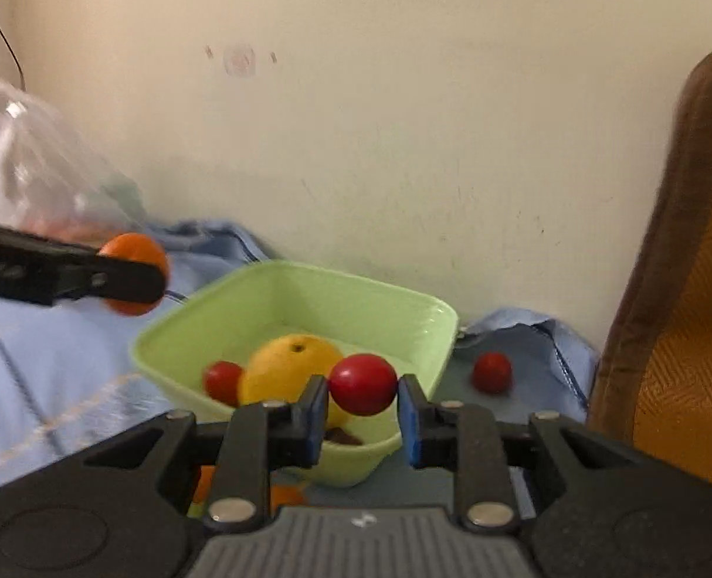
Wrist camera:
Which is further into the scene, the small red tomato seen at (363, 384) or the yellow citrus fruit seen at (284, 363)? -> the yellow citrus fruit
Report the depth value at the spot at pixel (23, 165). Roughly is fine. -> 339 mm
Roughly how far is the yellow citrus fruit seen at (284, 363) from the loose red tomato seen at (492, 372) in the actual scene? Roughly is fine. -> 152 mm
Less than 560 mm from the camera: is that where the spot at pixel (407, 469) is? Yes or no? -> yes
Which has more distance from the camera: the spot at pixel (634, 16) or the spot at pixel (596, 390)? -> the spot at pixel (596, 390)
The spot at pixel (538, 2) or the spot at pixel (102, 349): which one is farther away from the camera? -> the spot at pixel (102, 349)
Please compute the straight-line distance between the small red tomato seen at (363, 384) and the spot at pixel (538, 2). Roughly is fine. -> 254 mm
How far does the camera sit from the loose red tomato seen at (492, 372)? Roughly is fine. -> 295 mm
